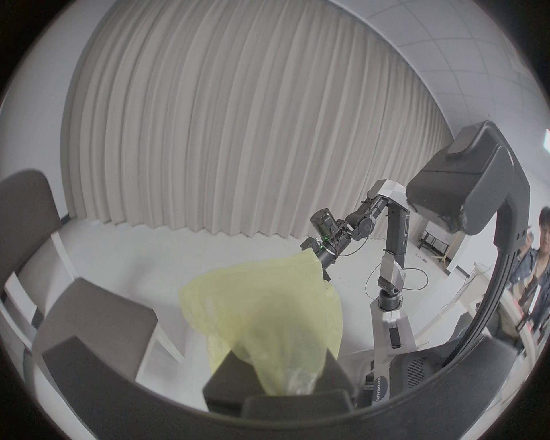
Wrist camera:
farthest of point column 394, row 267 and point column 368, row 243 ... point column 368, row 243
farthest of point column 252, row 113 and point column 339, row 205 ... point column 339, row 205
farthest of point column 178, row 119 and point column 369, row 134 ... point column 369, row 134
point column 283, row 211 depth (from camera) ... 1.53 meters
point column 252, row 113 ↔ point column 283, row 211 distance ... 0.95 meters
3D dist point column 394, row 267 to point column 369, row 134 ... 1.42 meters
